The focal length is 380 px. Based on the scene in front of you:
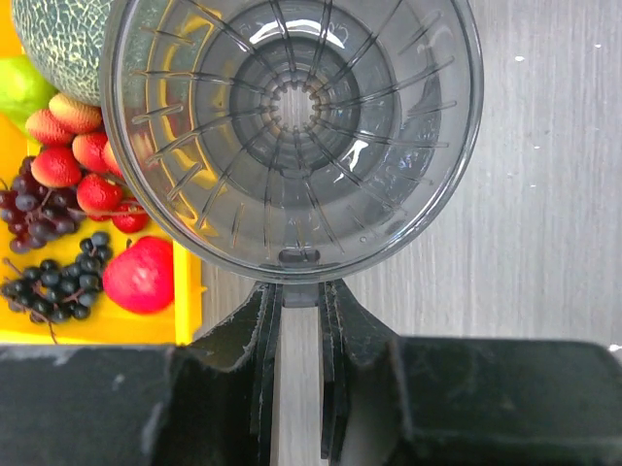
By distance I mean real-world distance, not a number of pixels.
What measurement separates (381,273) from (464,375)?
354 millimetres

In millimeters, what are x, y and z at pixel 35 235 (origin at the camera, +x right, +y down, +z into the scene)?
(-293, 0, 400)

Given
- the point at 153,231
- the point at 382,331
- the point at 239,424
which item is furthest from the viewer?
the point at 153,231

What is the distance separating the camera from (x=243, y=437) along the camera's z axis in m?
0.060

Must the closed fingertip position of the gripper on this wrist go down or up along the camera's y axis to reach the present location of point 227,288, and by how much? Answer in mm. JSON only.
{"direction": "down", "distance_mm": 40}

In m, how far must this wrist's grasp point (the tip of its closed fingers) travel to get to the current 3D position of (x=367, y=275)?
0.243

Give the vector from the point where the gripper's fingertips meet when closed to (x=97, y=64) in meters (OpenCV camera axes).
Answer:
(-0.151, -0.141, 0.123)

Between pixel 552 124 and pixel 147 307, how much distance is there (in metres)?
0.410

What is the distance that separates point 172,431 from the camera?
3.2 cm

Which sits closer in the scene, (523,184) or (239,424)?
(239,424)

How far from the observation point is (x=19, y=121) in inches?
15.39

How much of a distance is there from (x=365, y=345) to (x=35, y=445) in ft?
0.193

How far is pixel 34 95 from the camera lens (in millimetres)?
370

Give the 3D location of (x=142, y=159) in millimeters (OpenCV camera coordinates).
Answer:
(-54, -24, 121)

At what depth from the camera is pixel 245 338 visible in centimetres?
8.3

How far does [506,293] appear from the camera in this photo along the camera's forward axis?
1.181ft

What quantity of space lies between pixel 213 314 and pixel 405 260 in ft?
0.708

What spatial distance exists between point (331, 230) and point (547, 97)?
0.308 metres

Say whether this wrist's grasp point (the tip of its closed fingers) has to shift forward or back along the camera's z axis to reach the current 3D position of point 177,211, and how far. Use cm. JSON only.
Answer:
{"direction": "back", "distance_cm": 2.5}

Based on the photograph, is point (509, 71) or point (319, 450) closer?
point (509, 71)

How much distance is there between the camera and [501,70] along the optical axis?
13.42 inches

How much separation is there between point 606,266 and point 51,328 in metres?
0.549

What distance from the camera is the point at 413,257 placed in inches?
14.70

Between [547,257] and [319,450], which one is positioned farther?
[319,450]

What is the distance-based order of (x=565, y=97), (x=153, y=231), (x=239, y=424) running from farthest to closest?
(x=153, y=231)
(x=565, y=97)
(x=239, y=424)

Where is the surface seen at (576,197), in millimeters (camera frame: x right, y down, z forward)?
(239, -34, 340)

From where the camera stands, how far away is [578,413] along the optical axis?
1.22 inches
